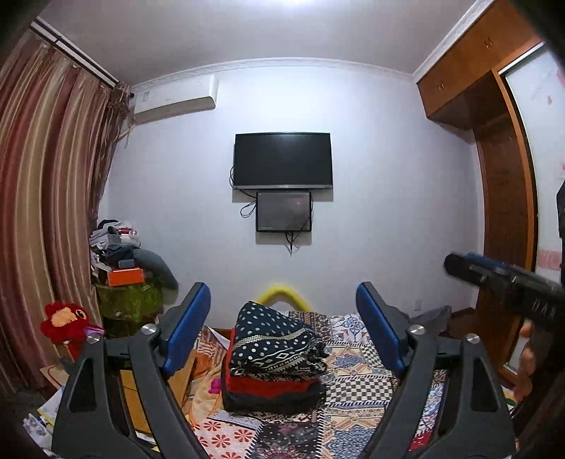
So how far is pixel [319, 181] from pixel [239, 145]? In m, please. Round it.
approx. 0.7 meters

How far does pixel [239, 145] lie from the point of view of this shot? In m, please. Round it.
approx. 1.5 meters

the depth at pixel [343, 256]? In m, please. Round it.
approx. 1.6 meters

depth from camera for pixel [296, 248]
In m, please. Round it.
approx. 1.6 meters

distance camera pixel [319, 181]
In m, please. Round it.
approx. 1.5 meters

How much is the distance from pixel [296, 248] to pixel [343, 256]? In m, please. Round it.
approx. 0.4 meters

